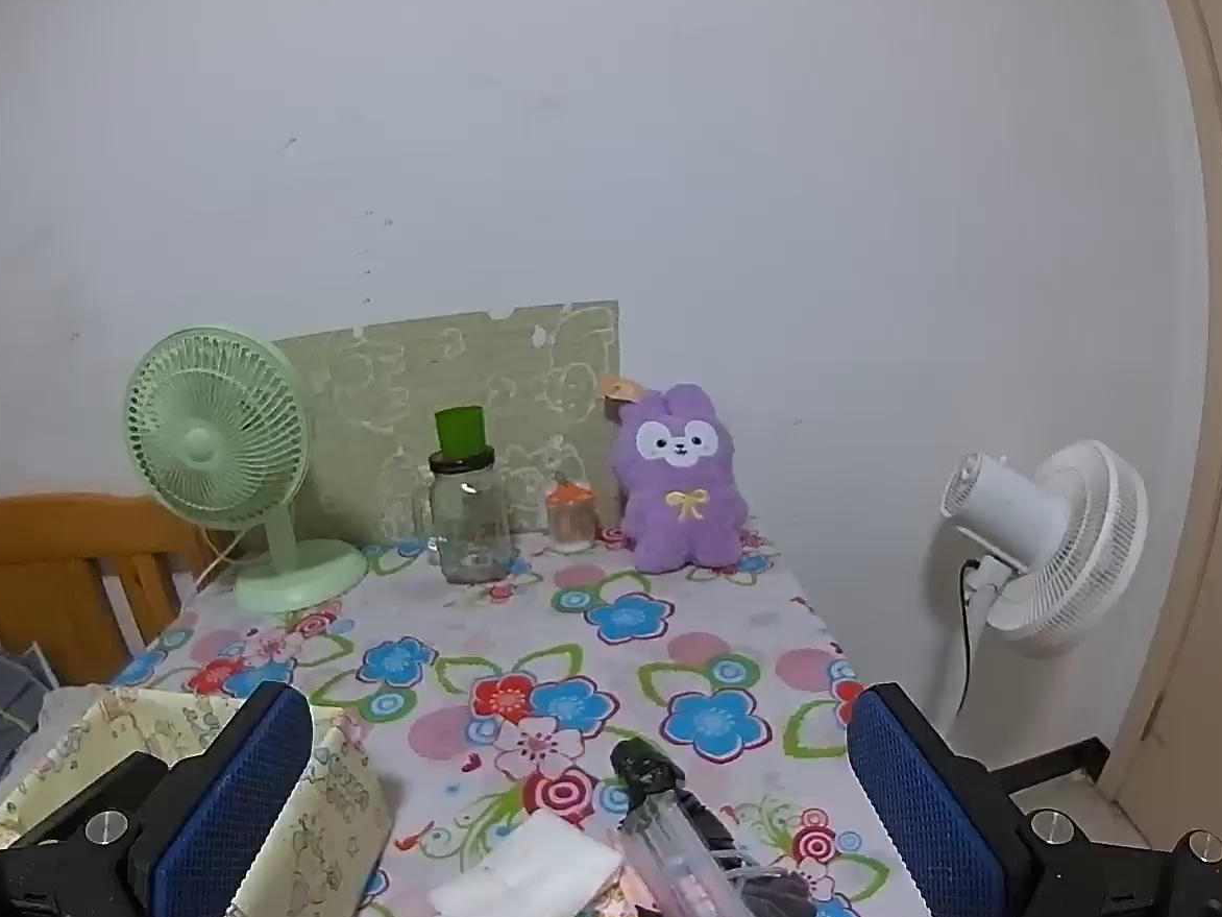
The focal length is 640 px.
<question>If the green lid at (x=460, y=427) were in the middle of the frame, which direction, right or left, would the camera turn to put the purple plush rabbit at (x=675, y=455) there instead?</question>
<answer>Right</answer>
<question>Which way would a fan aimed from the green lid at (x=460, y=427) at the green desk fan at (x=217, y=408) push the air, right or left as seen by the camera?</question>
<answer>Left</answer>
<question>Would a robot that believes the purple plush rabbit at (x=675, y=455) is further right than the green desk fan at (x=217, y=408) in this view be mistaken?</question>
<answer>No</answer>
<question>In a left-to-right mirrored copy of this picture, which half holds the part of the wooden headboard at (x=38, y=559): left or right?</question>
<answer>Right</answer>
